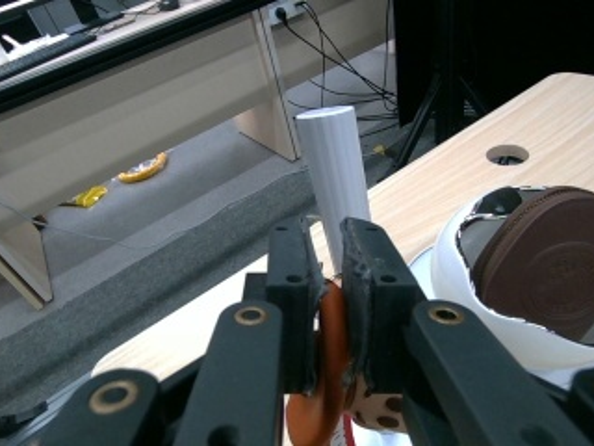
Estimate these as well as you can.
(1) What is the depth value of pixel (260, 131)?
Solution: 2.00 m.
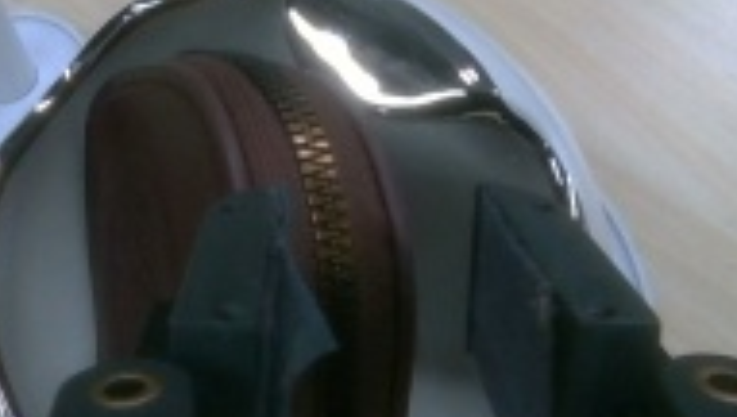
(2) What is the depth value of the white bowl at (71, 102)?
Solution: 0.18 m.
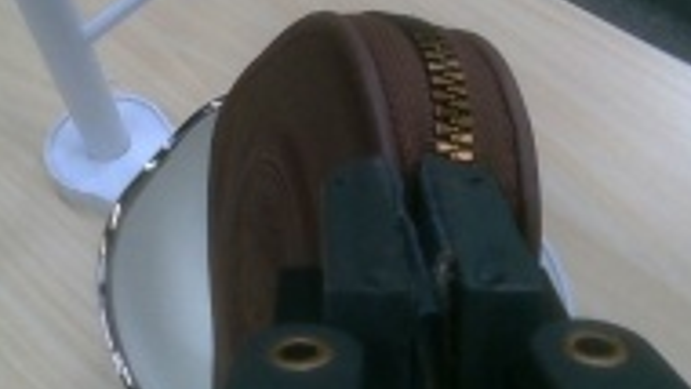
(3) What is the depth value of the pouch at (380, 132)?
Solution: 0.12 m.
